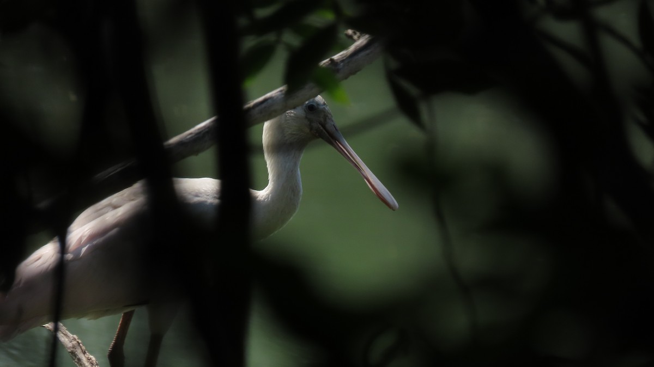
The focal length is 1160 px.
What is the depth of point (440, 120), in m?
1.446
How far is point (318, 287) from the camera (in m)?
1.387
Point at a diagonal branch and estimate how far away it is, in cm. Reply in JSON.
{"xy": [208, 127], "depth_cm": 149.2}
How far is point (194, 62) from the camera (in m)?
1.416
